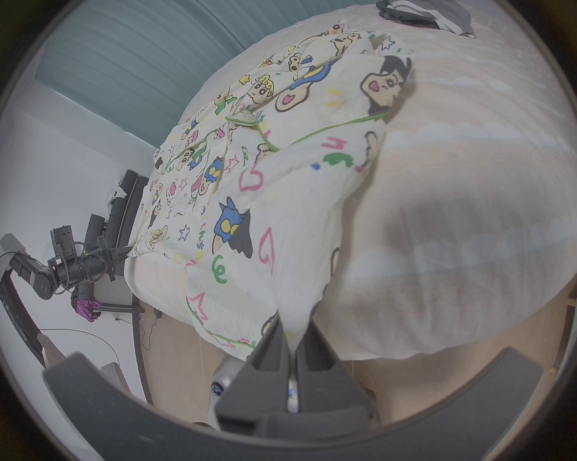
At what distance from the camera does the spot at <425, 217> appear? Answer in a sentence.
The camera's distance to the spot at <425, 217> comes out to 6.4 cm.

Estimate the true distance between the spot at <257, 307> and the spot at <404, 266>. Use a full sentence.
The spot at <257, 307> and the spot at <404, 266> are 8.6 cm apart.

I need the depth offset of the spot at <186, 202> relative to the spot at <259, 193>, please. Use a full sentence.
From the viewpoint, the spot at <186, 202> is farther than the spot at <259, 193> by approximately 8.6 cm.

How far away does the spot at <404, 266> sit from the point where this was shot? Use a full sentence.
In this image, the depth of the spot at <404, 266> is roughly 6.5 cm.

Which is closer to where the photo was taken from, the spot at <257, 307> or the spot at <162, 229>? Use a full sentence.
In the depth comparison of the spot at <257, 307> and the spot at <162, 229>, the closer one is the spot at <257, 307>.

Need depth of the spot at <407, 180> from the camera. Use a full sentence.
Seen from the camera, the spot at <407, 180> lies at a depth of 7.2 cm.

